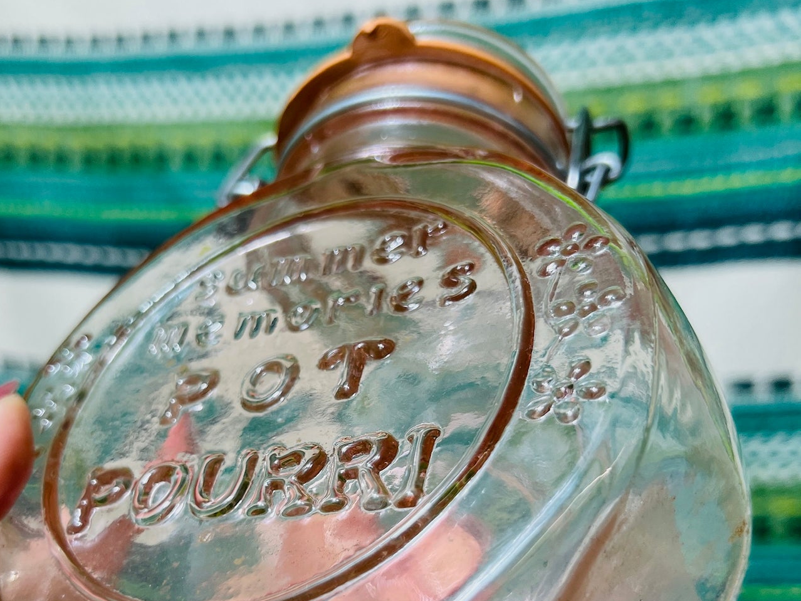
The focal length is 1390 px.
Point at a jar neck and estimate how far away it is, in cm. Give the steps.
Position in the image: (417, 131)
Edges: (282, 140), (565, 143)
Size in pixels = sqrt((565 - 282)^2 + (143 - 140)^2) = 283 px
Physical size: about 5.5 cm
Distance from the camera = focal length * physical size / size in pixels = 1390 * 5.5 / 283 = 27.0 cm
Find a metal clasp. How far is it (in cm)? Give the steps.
Position in the image: (595, 162)
Edges: (590, 201), (600, 119)
Size in pixels = sqrt((600 - 590)^2 + (201 - 119)^2) = 83 px
Physical size: about 1.7 cm
Distance from the camera = focal length * physical size / size in pixels = 1390 * 1.7 / 83 = 28.5 cm
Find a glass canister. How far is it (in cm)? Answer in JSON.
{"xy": [378, 491], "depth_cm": 21.3}
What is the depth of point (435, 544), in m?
0.206
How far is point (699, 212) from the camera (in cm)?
33.6
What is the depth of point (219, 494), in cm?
22.3
